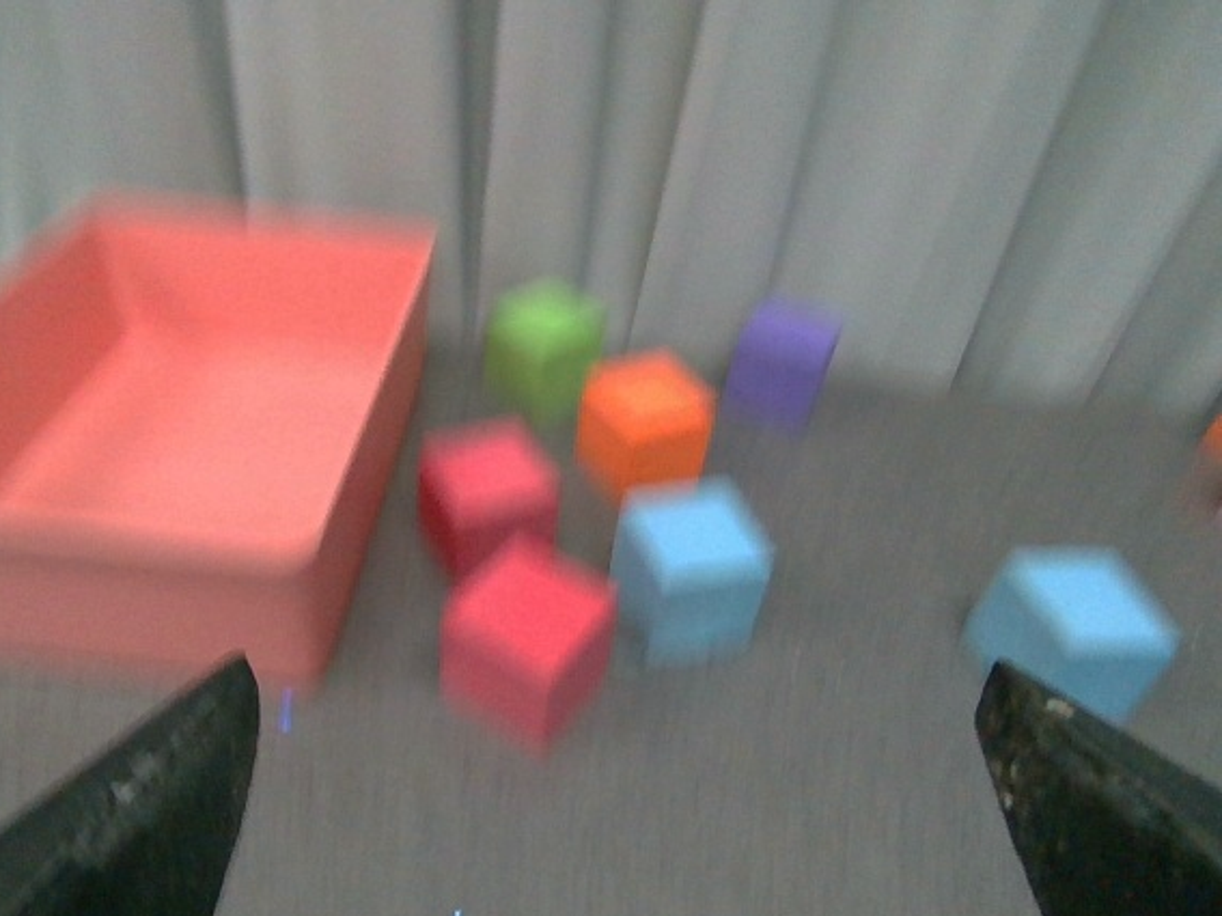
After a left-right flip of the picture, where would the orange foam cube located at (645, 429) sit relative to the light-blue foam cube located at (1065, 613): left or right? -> right
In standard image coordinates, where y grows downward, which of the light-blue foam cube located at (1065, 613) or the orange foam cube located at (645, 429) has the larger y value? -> the light-blue foam cube
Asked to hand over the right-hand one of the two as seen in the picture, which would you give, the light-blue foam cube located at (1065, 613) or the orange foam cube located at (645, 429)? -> the light-blue foam cube
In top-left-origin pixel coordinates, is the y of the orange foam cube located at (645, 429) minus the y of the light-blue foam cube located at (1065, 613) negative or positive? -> negative
